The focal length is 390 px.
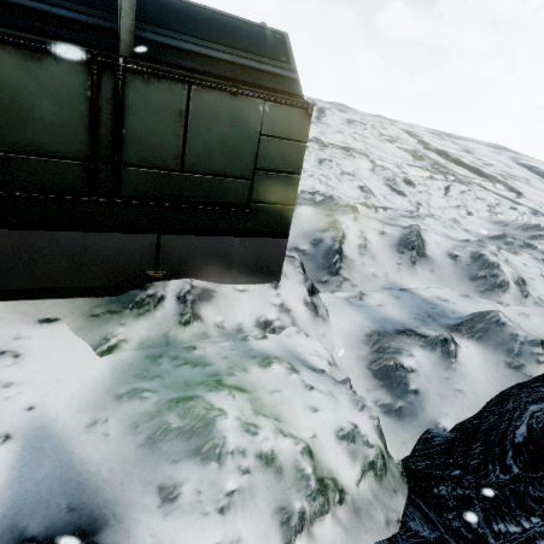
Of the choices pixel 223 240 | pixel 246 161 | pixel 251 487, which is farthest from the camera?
pixel 223 240

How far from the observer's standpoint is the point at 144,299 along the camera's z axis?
489 cm

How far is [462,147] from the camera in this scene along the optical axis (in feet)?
106

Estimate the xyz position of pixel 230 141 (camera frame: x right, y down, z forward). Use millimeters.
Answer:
(-489, -1603, 4685)

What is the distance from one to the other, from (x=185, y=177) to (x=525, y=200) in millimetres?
20650

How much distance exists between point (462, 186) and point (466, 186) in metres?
0.35

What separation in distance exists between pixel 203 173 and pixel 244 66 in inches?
59.4

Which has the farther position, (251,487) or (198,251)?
(198,251)

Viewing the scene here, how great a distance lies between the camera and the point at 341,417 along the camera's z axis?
358 centimetres

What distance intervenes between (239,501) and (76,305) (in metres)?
3.20

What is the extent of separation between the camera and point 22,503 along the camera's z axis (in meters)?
2.89

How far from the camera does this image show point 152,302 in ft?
16.1

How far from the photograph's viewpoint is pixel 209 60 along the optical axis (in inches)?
183

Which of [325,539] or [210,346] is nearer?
[325,539]

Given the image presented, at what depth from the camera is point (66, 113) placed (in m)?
3.94

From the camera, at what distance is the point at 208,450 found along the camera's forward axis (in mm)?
3004

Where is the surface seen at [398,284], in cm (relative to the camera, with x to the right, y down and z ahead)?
(253, 22, 752)

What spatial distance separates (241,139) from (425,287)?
498 cm

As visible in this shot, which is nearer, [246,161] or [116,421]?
[116,421]

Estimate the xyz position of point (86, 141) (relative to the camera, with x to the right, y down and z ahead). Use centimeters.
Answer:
(-192, -137, 410)

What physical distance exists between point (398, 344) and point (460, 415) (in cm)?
116

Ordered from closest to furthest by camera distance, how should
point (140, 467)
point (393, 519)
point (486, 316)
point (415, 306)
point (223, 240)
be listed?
point (140, 467), point (393, 519), point (223, 240), point (486, 316), point (415, 306)

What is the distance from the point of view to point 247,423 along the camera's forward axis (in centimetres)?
315
